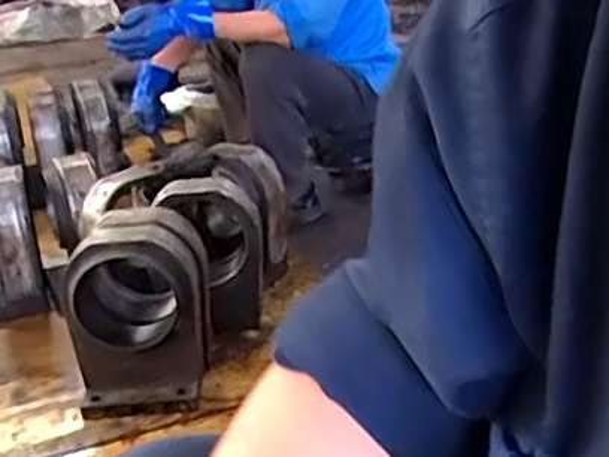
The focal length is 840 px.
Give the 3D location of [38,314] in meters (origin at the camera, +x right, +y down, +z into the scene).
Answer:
(-0.568, 0.183, 1.820)

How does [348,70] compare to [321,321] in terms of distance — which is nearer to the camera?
[321,321]

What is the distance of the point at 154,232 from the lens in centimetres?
141.6

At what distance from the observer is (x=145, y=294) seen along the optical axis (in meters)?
1.569

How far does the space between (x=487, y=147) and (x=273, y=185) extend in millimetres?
1499

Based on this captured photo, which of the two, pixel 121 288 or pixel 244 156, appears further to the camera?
pixel 244 156

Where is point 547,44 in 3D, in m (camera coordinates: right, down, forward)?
(0.073, -0.056, 0.252)

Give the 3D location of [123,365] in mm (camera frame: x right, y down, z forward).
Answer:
(-305, 230, 1428)

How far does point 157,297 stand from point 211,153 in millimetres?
342

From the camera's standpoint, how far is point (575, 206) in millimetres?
267

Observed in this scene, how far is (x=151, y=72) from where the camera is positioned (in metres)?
2.108

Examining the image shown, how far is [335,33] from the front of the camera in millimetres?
2012

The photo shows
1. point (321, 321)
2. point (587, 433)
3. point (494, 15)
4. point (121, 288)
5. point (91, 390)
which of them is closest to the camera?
point (494, 15)

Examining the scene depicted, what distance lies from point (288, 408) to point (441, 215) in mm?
114

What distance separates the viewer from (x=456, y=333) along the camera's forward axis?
1.029 ft

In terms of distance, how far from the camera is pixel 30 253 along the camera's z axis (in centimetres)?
173.3

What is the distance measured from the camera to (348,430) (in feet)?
1.150

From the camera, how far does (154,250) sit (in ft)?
4.563

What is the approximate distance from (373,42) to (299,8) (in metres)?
0.336

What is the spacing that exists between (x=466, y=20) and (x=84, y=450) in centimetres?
121.6

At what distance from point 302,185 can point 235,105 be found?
1.658 feet

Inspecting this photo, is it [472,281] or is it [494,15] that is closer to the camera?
[494,15]

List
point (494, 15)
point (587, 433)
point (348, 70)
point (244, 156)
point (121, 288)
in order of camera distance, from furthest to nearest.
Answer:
point (348, 70)
point (244, 156)
point (121, 288)
point (587, 433)
point (494, 15)
